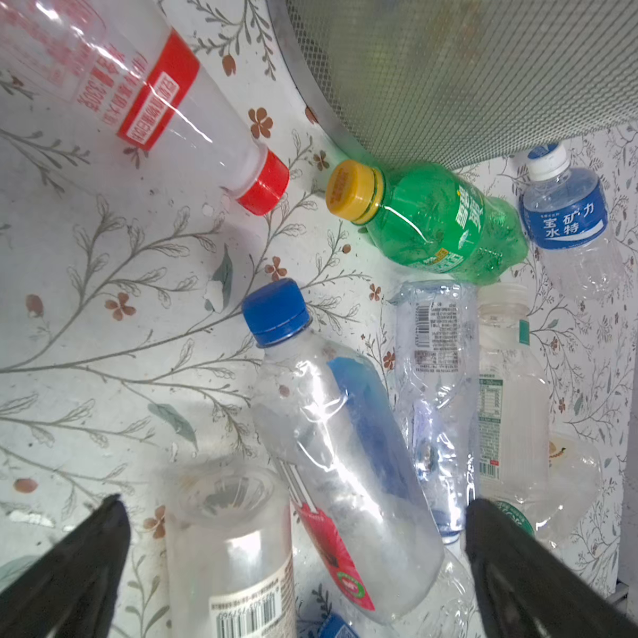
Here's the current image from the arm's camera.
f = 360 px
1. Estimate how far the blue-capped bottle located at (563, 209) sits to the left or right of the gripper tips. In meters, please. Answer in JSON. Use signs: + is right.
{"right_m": 0.24}
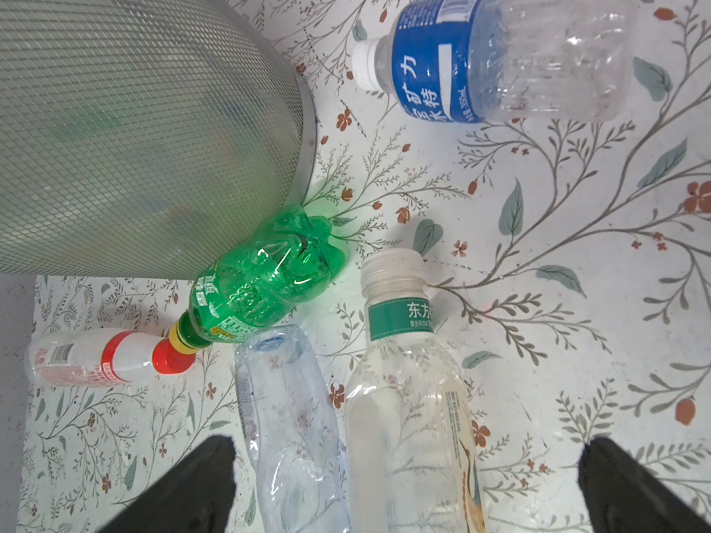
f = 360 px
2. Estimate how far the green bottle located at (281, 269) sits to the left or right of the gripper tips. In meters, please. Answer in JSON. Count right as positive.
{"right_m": -0.09}
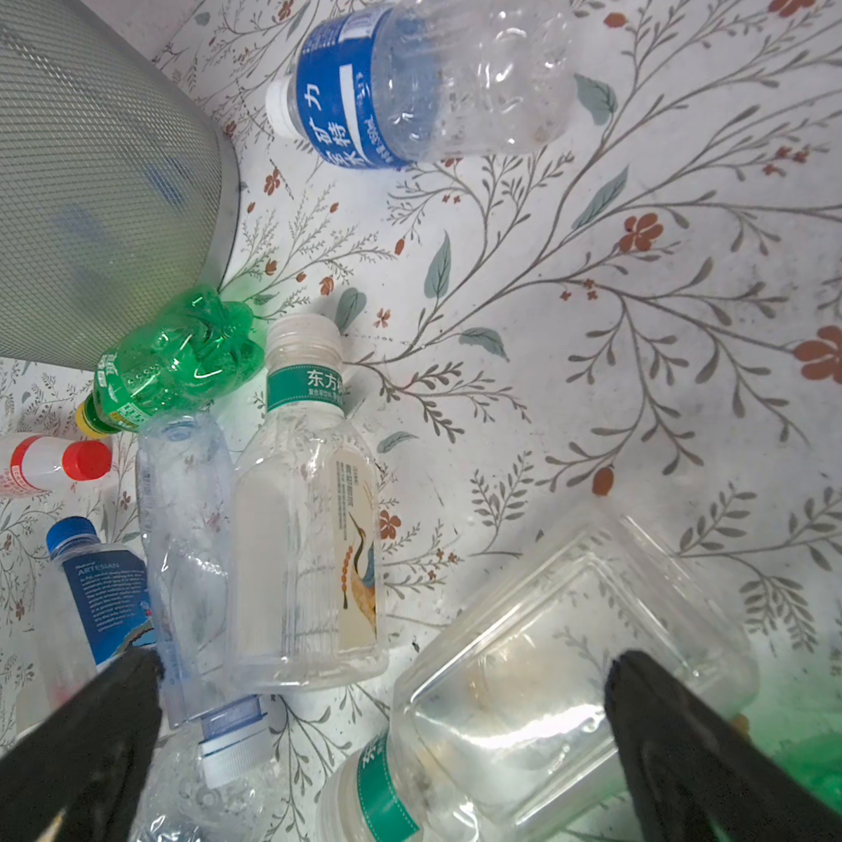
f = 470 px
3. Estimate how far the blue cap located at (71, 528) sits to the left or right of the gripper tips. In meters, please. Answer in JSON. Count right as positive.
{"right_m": -0.23}
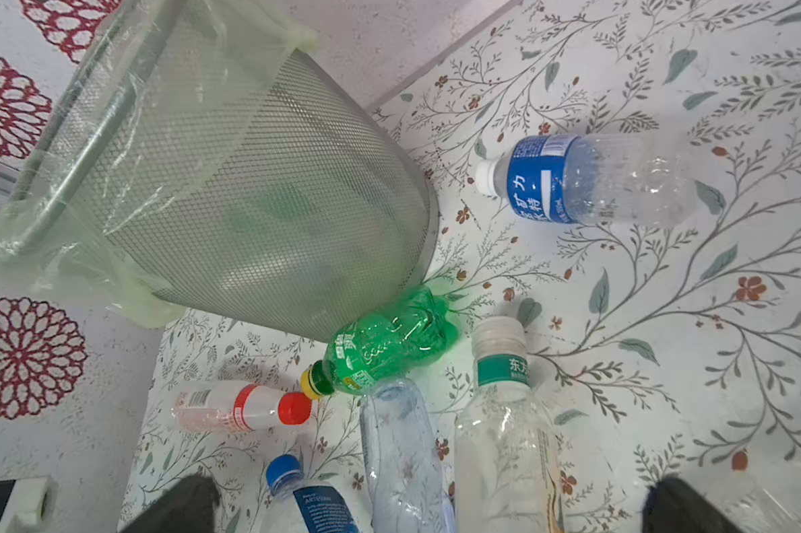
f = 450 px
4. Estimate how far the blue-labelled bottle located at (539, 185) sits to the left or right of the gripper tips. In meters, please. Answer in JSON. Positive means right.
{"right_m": 0.08}
